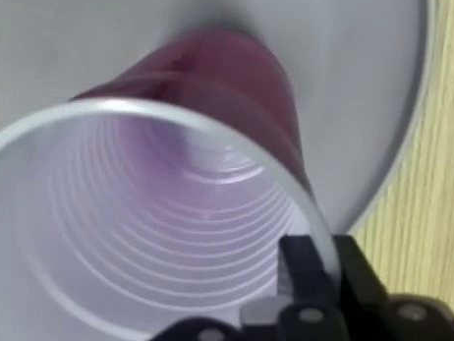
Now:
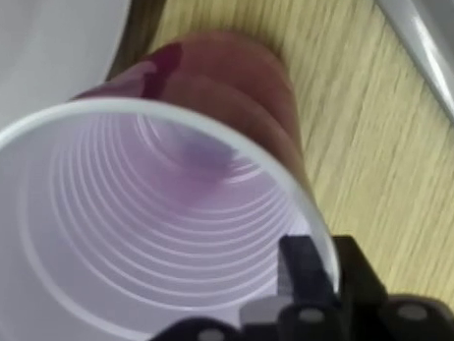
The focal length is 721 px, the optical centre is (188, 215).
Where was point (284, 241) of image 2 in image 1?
on the gripper
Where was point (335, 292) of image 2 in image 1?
on the gripper
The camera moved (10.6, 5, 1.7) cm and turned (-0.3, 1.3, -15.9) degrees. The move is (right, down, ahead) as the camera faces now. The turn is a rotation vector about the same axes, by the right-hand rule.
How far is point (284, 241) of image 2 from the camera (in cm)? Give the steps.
In image 1: it moves with the camera, so can't triangulate
Estimated depth ≈ 16.7 cm
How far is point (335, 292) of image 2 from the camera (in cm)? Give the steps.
In image 1: it moves with the camera, so can't triangulate
Estimated depth ≈ 14.6 cm
